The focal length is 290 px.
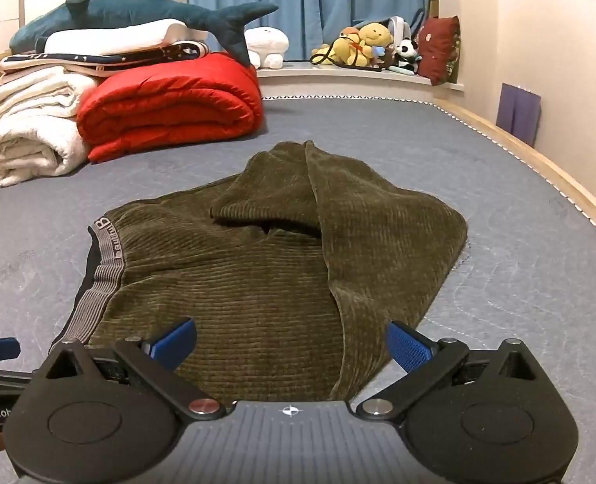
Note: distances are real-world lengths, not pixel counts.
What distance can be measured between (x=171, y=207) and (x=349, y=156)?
0.417 metres

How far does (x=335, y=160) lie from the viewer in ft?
1.612

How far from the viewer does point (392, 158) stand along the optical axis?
66.5 centimetres

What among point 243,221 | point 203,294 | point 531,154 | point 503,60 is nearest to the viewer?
point 203,294

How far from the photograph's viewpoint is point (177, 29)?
26.66 inches

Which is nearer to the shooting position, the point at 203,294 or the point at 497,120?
the point at 203,294

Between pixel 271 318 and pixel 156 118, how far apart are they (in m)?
0.704

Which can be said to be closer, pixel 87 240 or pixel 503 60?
pixel 87 240

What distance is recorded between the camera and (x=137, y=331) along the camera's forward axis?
0.882ft

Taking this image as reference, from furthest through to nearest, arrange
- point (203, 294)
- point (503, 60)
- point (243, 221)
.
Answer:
point (503, 60) > point (243, 221) > point (203, 294)

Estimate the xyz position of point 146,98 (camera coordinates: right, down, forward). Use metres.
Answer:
(-0.406, -0.394, 0.651)

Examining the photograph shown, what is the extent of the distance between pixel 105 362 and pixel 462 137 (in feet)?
3.478

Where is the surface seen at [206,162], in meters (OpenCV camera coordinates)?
(-0.219, -0.192, 0.667)

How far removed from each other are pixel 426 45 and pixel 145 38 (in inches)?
48.97

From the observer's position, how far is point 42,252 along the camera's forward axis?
40.8cm

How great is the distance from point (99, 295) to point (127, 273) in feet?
0.160

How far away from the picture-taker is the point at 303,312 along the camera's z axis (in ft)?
0.977

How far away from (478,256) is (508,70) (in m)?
1.309

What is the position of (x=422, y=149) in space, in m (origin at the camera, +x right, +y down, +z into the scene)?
(0.339, -0.254, 0.722)

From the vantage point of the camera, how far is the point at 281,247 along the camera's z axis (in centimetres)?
37.7

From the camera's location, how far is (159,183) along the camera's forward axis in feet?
1.960

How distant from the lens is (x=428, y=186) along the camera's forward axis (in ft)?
1.802

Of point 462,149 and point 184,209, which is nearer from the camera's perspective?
point 184,209
